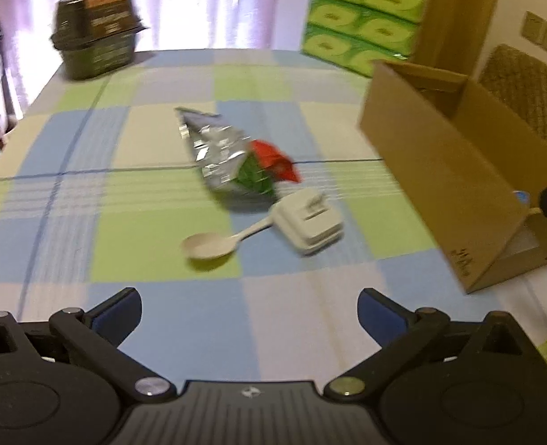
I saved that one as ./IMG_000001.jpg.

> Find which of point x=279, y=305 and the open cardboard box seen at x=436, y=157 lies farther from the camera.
the open cardboard box seen at x=436, y=157
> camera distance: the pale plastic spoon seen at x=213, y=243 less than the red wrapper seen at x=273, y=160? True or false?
true
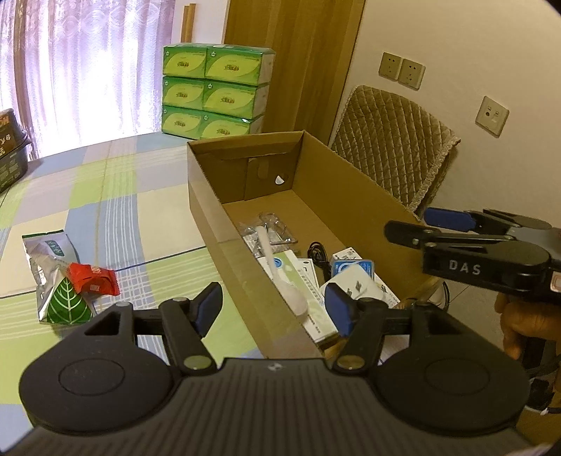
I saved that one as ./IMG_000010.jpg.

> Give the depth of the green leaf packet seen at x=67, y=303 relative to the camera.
231 mm
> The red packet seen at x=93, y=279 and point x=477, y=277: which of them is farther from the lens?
the red packet seen at x=93, y=279
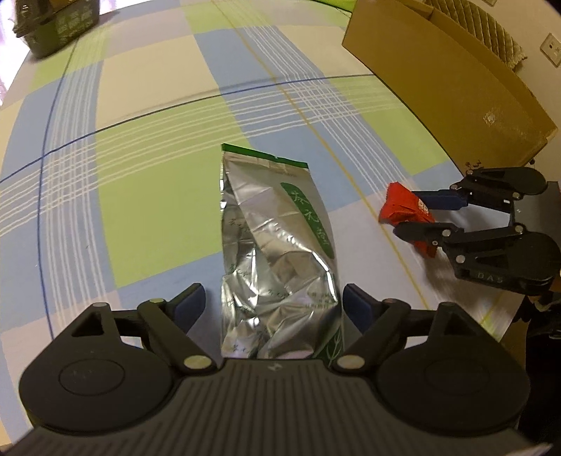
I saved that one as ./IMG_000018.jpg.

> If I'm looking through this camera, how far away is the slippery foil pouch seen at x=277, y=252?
131 mm
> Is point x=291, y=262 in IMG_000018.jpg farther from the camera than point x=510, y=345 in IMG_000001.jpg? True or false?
true
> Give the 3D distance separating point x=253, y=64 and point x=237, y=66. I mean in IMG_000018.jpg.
22 mm
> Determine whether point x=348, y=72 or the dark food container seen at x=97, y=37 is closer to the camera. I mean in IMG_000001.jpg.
the dark food container seen at x=97, y=37
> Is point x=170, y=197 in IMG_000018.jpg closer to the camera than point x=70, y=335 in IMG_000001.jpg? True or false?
false
